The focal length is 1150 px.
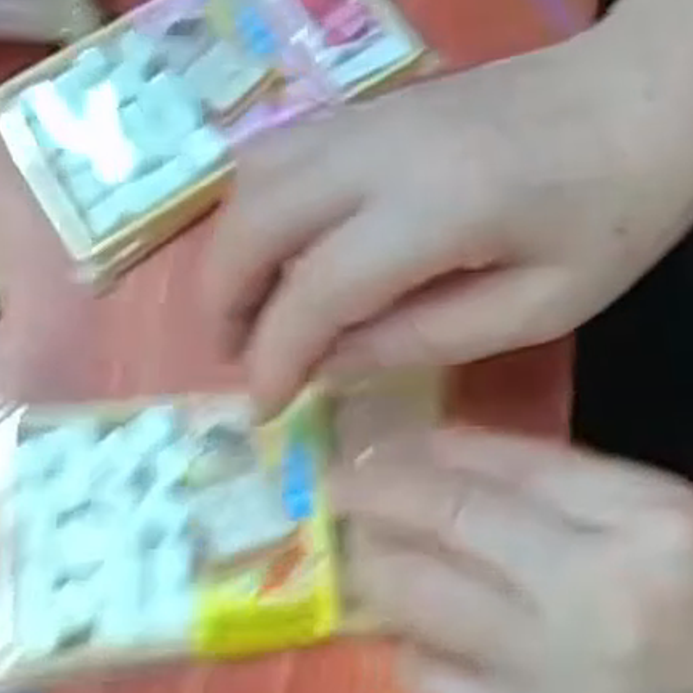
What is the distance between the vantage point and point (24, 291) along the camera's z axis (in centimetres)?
35.8

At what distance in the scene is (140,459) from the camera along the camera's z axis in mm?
339

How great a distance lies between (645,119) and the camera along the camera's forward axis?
28.0 cm

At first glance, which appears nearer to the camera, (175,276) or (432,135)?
(432,135)

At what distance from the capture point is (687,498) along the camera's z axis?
28.6 cm

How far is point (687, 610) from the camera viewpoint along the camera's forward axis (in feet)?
0.897

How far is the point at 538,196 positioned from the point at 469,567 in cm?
9.1

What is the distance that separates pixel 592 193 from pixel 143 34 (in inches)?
6.75

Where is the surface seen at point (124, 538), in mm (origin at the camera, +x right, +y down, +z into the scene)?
(-62, 53, 335)

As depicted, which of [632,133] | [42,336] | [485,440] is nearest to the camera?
[632,133]

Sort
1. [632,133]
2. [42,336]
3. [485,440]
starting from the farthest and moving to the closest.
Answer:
[42,336]
[485,440]
[632,133]

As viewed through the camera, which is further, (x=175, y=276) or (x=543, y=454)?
(x=175, y=276)

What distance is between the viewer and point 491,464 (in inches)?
12.14

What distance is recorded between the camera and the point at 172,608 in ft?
1.080

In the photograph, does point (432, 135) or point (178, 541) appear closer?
point (432, 135)

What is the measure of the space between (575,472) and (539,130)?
8.7 centimetres

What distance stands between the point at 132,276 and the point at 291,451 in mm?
77

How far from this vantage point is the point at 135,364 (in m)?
0.358

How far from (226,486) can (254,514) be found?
0.011 metres

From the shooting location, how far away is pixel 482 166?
27.0 cm

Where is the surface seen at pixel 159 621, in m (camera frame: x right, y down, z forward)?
(-0.051, 0.074, 0.329)

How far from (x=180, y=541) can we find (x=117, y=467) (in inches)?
1.10

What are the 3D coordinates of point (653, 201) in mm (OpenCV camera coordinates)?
(76, -36, 280)
